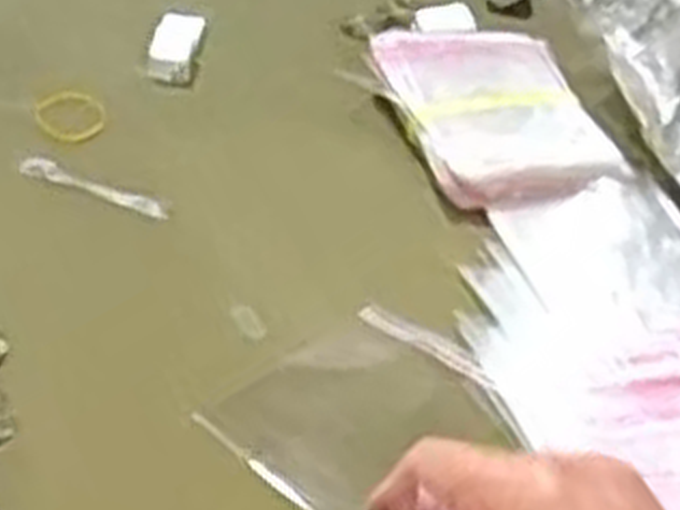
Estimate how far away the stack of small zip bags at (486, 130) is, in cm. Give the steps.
Edge pixels: (370, 40), (632, 174)
True size ~ 12.5 cm
Size in the image = sqrt((632 - 370)**2 + (174 - 40)**2) = 294 px
Focal length ~ 1430 px
Depth = focal length * true size / size in the image = 1430 * 12.5 / 294 = 60.8 cm
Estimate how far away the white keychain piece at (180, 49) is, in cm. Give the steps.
Edge pixels: (184, 13), (165, 84)
True size ~ 3.4 cm
Size in the image = sqrt((184 - 165)**2 + (84 - 13)**2) = 73 px
Depth = focal length * true size / size in the image = 1430 * 3.4 / 73 = 66.6 cm
